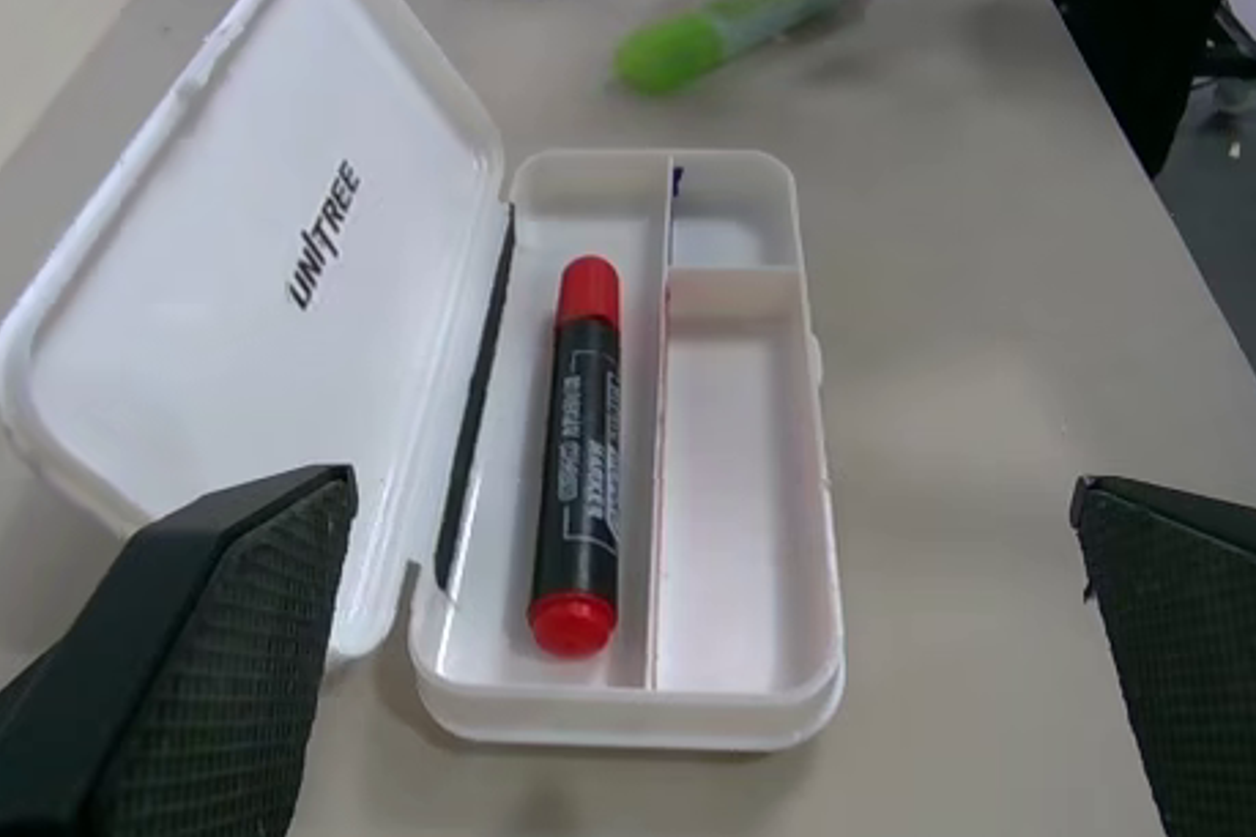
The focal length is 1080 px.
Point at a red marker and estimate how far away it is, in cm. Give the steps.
Location: (581, 449)
Opposite edges: (546, 457), (617, 458)
Size in the image = sqrt((617 - 546)^2 + (458 - 457)^2) = 71 px
Physical size ≈ 1.6 cm
Distance = focal length * physical size / size in the image = 1080 * 1.6 / 71 = 24.3 cm
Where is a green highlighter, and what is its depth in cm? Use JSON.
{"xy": [666, 53], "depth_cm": 35.4}
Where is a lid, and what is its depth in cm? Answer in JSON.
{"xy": [253, 310], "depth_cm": 19.5}
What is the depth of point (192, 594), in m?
0.07
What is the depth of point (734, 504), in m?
0.24
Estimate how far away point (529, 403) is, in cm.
26.1
